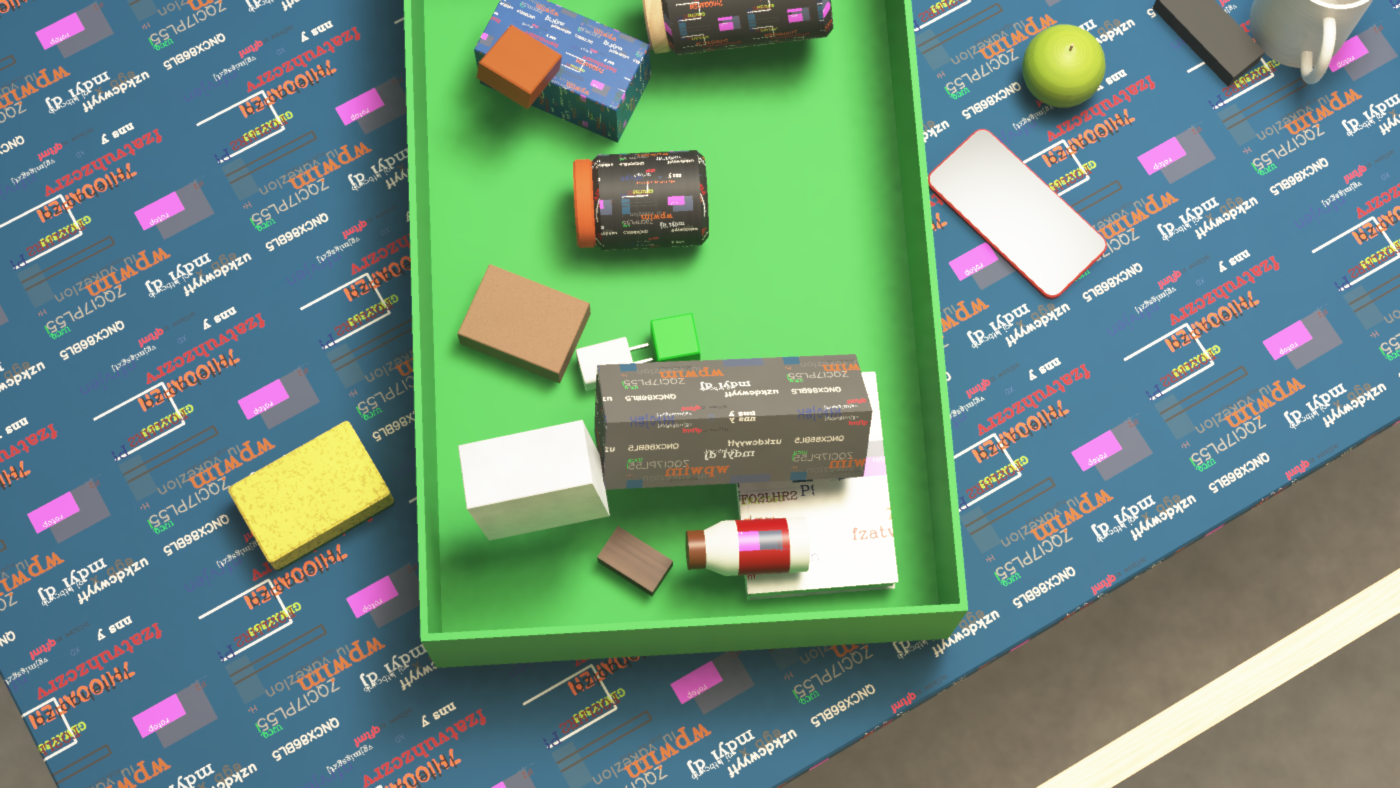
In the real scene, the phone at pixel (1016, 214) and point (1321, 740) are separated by 93 cm, point to point.
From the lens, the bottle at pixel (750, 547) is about 172 cm away.
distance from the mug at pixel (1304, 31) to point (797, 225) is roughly 44 cm
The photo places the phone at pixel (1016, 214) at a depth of 187 cm.
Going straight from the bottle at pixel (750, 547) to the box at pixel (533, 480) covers 19 cm.
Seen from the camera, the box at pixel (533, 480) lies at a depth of 164 cm.
